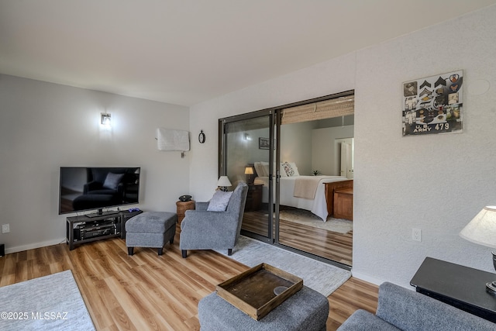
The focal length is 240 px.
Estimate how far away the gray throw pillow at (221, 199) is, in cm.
324.9
